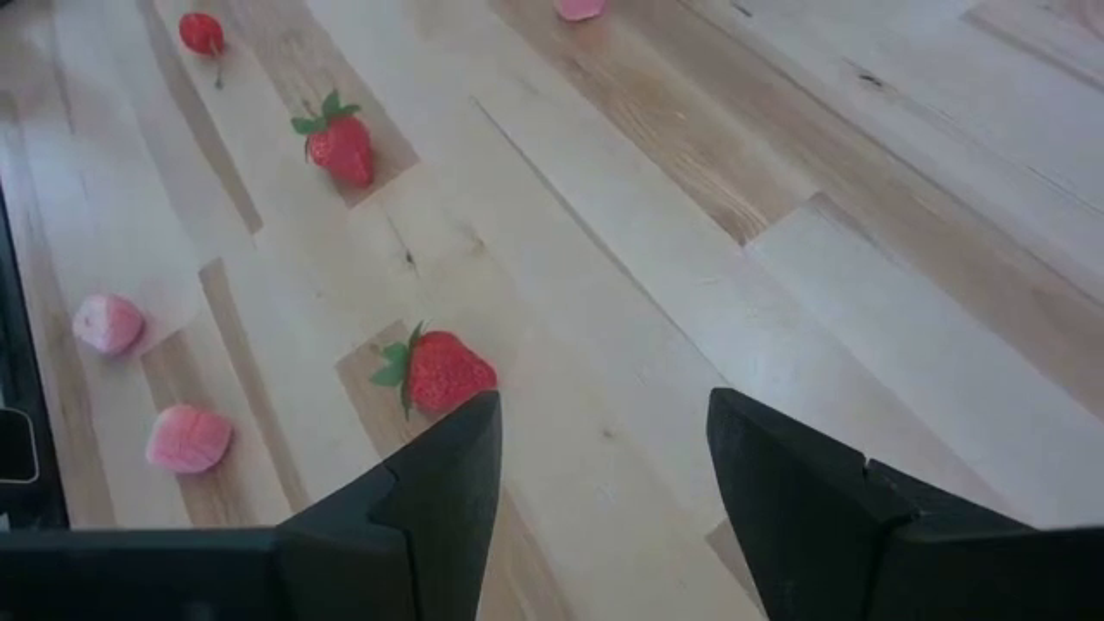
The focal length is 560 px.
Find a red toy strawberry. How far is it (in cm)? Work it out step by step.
Location: (338, 138)
Edge pixels: (322, 109), (358, 186)
Size in pixels = sqrt((358 - 322)**2 + (186 - 109)**2) = 85 px
Real size ~ 4.1 cm
Depth = focal length * real size / size in pixels = 560 * 4.1 / 85 = 27.0 cm
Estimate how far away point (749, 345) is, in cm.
22.3
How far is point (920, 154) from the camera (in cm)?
23.9
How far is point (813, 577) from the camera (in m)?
0.071
